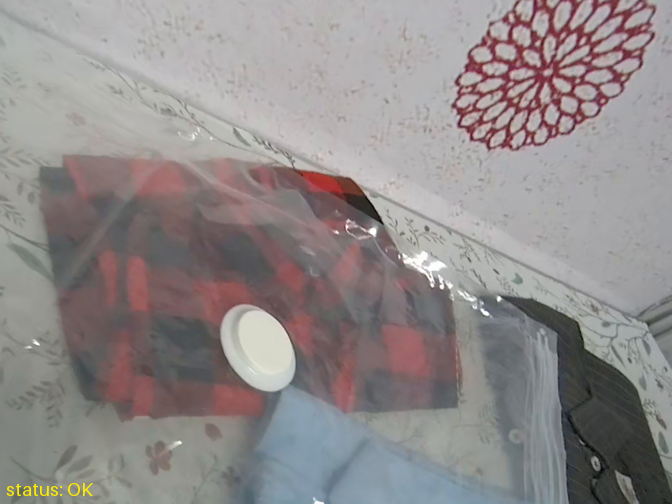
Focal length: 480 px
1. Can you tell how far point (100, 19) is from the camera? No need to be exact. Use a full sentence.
The camera sees point (100, 19) at a depth of 407 millimeters.
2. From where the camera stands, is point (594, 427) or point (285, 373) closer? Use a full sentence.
Point (594, 427) and point (285, 373) differ in depth, and the closer of them is point (285, 373).
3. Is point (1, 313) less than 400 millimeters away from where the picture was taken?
yep
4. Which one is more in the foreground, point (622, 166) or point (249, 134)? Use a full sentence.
Of the two, point (622, 166) and point (249, 134), the one nearest the camera is point (249, 134).
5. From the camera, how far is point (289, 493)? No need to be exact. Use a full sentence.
In camera coordinates, point (289, 493) has a depth of 269 millimeters.
